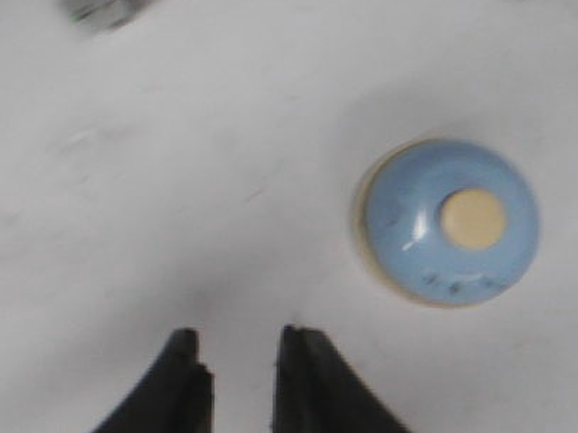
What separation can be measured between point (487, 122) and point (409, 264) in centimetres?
7.2

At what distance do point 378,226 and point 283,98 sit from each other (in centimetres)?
6.2

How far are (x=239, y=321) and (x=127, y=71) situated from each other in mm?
101

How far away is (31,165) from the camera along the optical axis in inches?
9.84

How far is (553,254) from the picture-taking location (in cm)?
26.5

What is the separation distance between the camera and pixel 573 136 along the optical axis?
0.27 meters

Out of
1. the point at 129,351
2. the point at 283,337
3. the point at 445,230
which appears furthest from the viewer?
the point at 129,351

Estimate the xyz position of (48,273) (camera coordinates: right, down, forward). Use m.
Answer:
(-0.087, 0.021, 0.249)

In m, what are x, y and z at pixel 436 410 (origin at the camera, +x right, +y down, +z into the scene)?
(0.054, 0.071, 0.259)

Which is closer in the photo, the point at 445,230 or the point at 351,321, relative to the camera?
the point at 445,230

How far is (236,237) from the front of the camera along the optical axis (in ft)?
0.84

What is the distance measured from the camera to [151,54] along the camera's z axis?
256 mm

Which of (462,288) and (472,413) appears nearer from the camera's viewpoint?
(462,288)

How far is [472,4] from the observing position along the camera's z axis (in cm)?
26.8

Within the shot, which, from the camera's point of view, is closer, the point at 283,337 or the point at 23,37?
the point at 283,337

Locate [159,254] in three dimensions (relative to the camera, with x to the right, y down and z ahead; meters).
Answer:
(-0.047, 0.014, 0.253)

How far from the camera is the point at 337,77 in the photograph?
26.2 centimetres

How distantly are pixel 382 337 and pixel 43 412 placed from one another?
0.412 ft

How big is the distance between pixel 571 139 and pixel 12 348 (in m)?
0.22

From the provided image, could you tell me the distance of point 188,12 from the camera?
25.8cm

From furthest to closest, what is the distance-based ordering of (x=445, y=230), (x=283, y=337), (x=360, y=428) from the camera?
(x=445, y=230) → (x=283, y=337) → (x=360, y=428)

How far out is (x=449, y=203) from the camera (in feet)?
0.73
